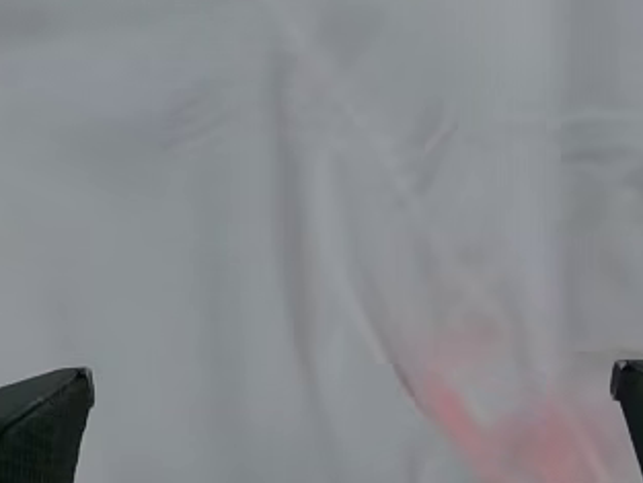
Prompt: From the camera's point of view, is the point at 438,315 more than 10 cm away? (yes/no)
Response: Yes

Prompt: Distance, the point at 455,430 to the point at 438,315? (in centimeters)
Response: 3.4

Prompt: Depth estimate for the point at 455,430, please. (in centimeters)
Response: 22.9

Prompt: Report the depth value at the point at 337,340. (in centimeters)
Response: 23.1

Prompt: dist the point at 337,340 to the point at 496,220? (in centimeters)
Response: 6.6

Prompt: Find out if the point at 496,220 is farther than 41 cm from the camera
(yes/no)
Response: No

